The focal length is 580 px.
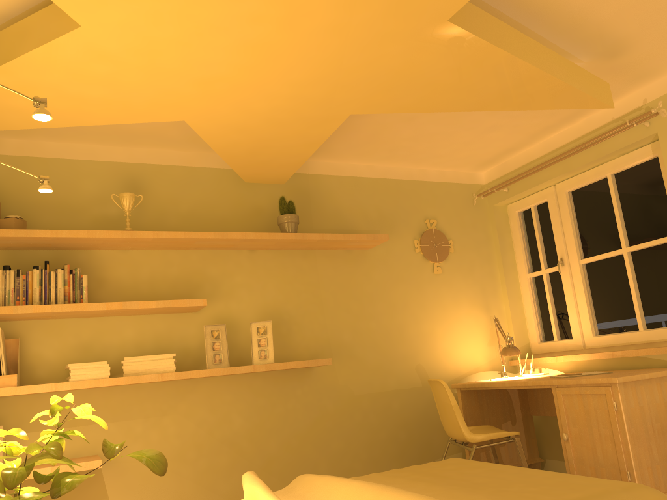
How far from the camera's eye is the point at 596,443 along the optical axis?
3.05 m

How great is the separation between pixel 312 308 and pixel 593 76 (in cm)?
219

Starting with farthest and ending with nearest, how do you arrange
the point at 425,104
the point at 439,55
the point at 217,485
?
1. the point at 217,485
2. the point at 425,104
3. the point at 439,55

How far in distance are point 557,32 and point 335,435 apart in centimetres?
271

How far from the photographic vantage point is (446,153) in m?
4.32

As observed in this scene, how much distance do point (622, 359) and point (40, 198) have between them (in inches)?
146

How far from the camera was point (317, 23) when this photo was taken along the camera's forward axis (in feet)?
7.01

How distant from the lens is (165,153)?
147 inches

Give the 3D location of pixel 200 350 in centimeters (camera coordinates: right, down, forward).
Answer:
(-82, 62, 355)

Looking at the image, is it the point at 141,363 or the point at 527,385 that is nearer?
the point at 141,363

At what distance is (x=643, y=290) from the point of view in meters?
3.72

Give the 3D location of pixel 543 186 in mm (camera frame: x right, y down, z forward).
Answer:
(1591, -481, 4375)

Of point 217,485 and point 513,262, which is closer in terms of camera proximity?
point 217,485

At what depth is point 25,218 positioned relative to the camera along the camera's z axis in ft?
10.8

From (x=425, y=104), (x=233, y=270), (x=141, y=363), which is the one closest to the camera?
(x=425, y=104)

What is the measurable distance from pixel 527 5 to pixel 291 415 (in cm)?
268

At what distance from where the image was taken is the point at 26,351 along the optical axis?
3.15m

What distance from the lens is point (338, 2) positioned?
80.0 inches

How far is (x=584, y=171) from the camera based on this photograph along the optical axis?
411 centimetres

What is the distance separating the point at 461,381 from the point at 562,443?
1.11 m

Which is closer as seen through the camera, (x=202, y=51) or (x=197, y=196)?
(x=202, y=51)

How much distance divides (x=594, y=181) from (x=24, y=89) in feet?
11.6

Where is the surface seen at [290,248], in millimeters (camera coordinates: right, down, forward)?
(-293, -11, 3913)
